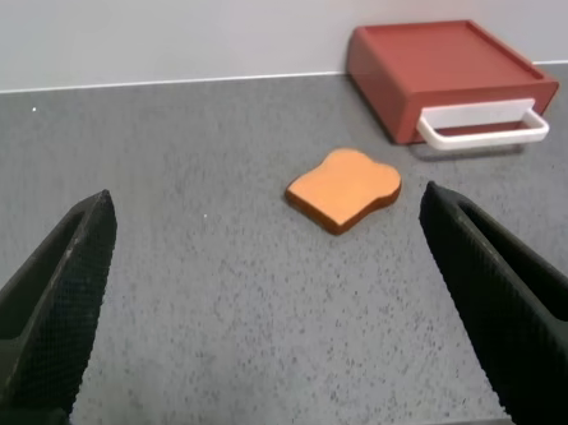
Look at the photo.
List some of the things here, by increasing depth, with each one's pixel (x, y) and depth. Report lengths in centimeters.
1. toy bread slice: [347, 185]; 46.0 cm
2. red box: [401, 70]; 54.3 cm

